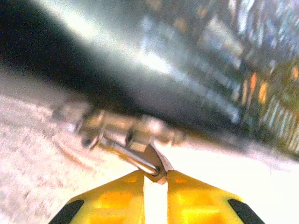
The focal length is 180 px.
**Question:** In this picture, how far from the camera is pixel [211, 201], in centimeters? Number only.
**Answer:** 6.4

**Question:** what's the real distance pixel [214, 185] to pixel [210, 156]
(in centimeters) Number only.
**Answer:** 2.8

**Question:** Looking at this photo, what's the depth of pixel [80, 166], in centimeters? Number only.
**Answer:** 10.2

**Question:** Is pixel [41, 175] nearer to the camera than pixel [210, 156], or the other way round?
**Answer:** pixel [41, 175]

**Question:** For pixel [79, 209] and pixel [91, 154], which is farther from the camera?
**Answer:** pixel [91, 154]

**Question:** Quick one: depth of pixel [214, 185], in centimeters? Number only.
**Answer:** 17.2

**Question:** Using depth, how far is pixel [79, 209] from pixel [41, 175], in centimeters? Number only.
**Answer:** 4.5

